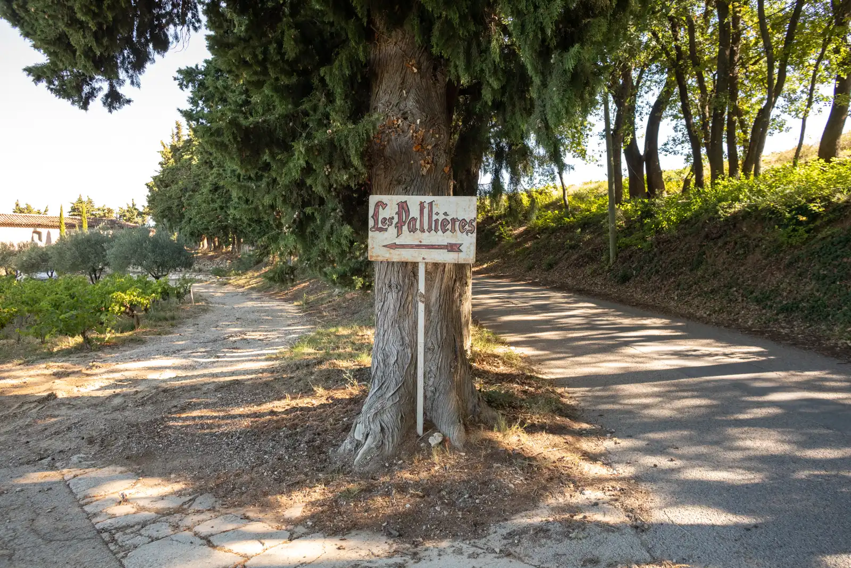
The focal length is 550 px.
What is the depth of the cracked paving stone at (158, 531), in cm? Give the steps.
Opposite edges: (141, 534), (170, 527)
True size ~ 22.0 cm
Size in pixels = sqrt((170 - 141)**2 + (534 - 527)**2) = 30 px
Distance = focal length * true size / size in pixels = 550 * 22.0 / 30 = 403.3 cm
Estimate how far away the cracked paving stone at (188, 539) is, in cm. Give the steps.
Opposite edges: (169, 536), (207, 544)
True size ~ 26.4 cm
Size in pixels = sqrt((207 - 169)**2 + (544 - 536)**2) = 39 px
Distance = focal length * true size / size in pixels = 550 * 26.4 / 39 = 372.3 cm
